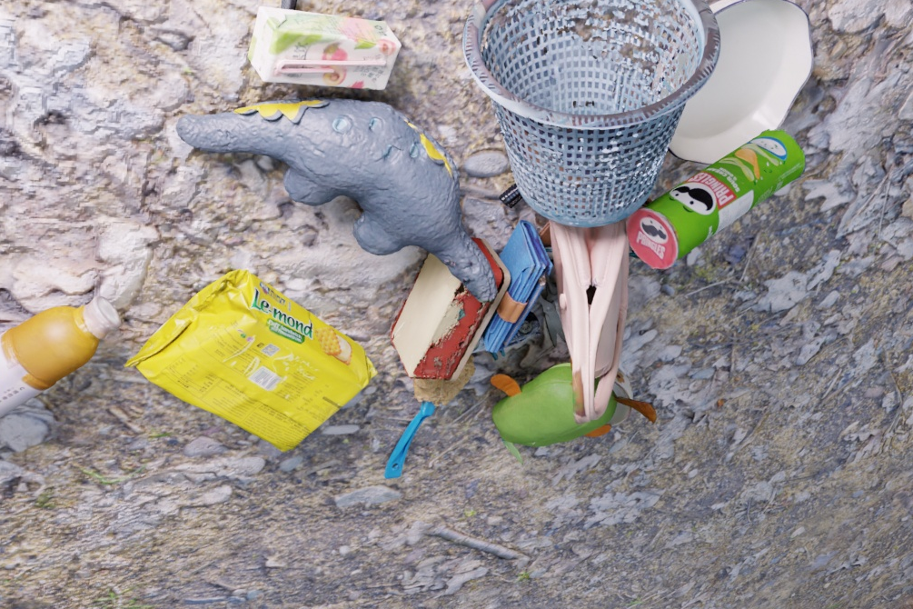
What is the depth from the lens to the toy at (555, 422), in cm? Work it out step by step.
Opposite edges: (505, 445), (649, 402)
Actual size parallel to the image plane ≈ 20.2 cm
Apparent size = √((649 − 505)² + (445 − 402)²) = 150 px
Focal length ≈ 830 px
Depth = focal length × actual size / apparent size = 830 × 20.2 / 150 = 111.8 cm
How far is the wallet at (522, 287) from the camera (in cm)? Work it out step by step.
Opposite edges: (537, 232), (485, 349)
Actual size parallel to the image plane ≈ 15.1 cm
Apparent size = √((537 − 485)² + (349 − 232)²) = 128 px
Depth = focal length × actual size / apparent size = 830 × 15.1 / 128 = 97.9 cm
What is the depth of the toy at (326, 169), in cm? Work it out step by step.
Opposite edges: (189, 114), (496, 298)
Actual size parallel to the image plane ≈ 34.8 cm
Apparent size = √((496 − 189)² + (298 − 114)²) = 358 px
Depth = focal length × actual size / apparent size = 830 × 34.8 / 358 = 80.7 cm
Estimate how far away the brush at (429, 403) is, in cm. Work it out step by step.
Opposite edges: (470, 357), (384, 477)
Actual size parallel to the image plane ≈ 19.9 cm
Apparent size = √((470 − 384)² + (477 − 357)²) = 148 px
Depth = focal length × actual size / apparent size = 830 × 19.9 / 148 = 111.6 cm
